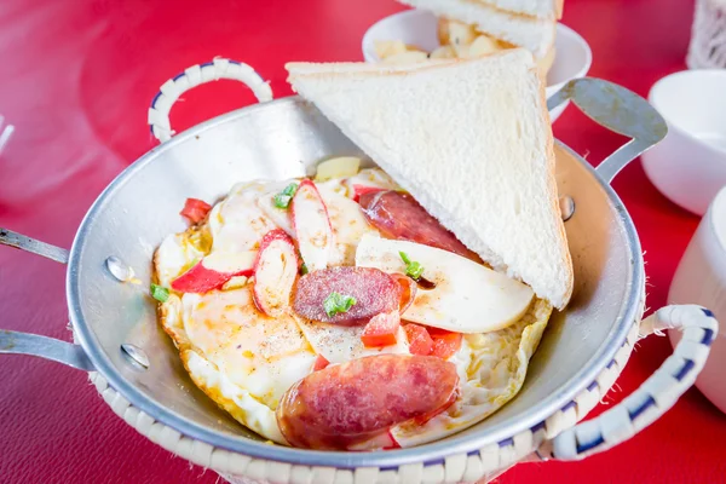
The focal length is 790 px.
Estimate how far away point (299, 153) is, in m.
0.294
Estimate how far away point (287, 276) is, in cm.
24.2
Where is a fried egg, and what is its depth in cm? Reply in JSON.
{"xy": [295, 343], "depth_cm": 22.8}
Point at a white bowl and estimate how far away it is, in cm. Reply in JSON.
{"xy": [428, 41], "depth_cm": 39.6}
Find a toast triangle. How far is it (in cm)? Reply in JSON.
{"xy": [461, 153], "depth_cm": 25.7}
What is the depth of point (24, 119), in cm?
38.5
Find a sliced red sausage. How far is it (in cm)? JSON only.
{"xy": [363, 398], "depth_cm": 20.0}
